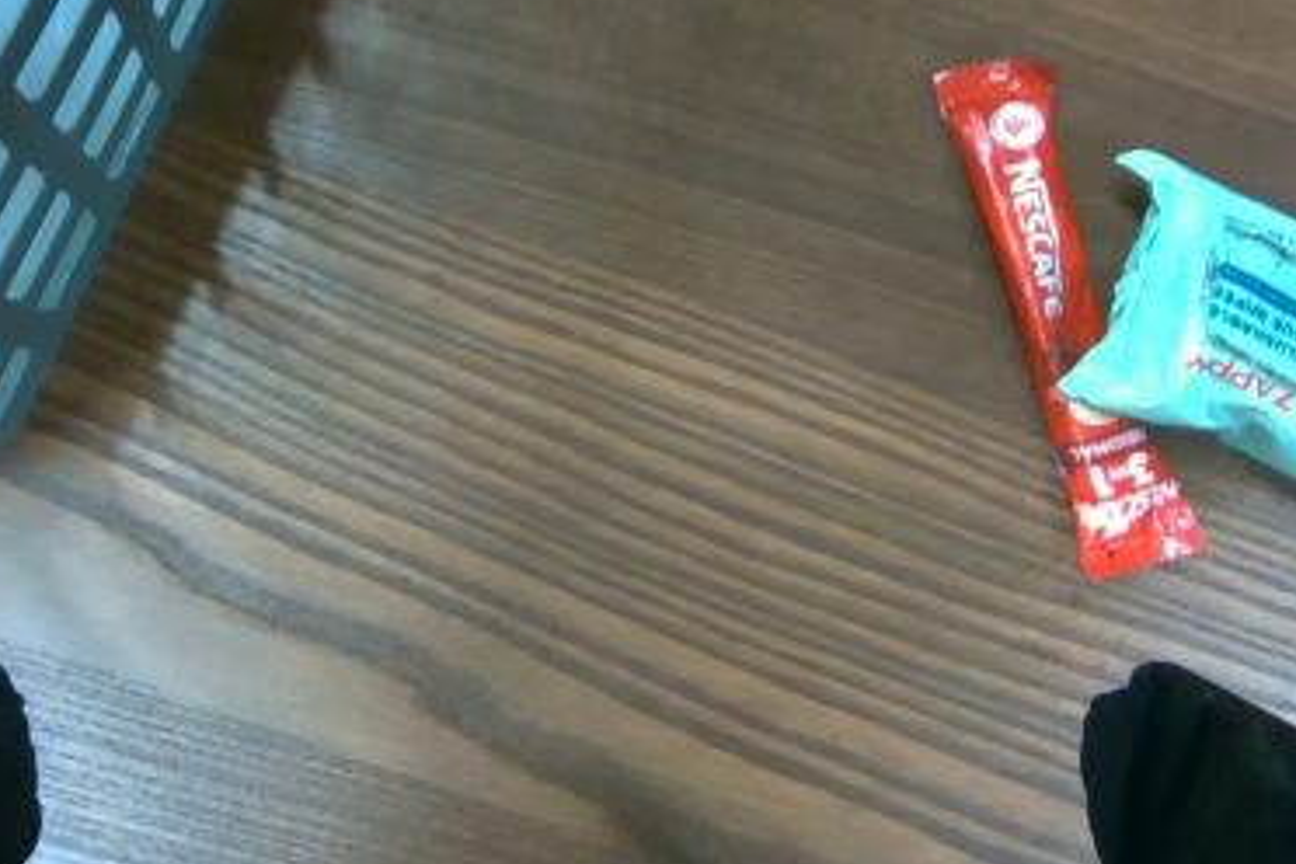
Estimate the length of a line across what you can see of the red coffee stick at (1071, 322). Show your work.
Physical size ~ 15.3 cm
Edges: (992, 65), (1148, 567)
Size in pixels = sqrt((1148 - 992)**2 + (567 - 65)**2) = 526 px
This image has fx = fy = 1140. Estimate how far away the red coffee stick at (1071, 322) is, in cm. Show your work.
Distance = focal length * physical size / size in pixels = 1140 * 15.3 / 526 = 33.2 cm
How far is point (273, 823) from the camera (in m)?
0.303
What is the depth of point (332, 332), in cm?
32.2
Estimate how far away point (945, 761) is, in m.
0.316
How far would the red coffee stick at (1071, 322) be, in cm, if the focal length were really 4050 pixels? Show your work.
Distance = focal length * physical size / size in pixels = 4050 * 15.3 / 526 = 117.8 cm
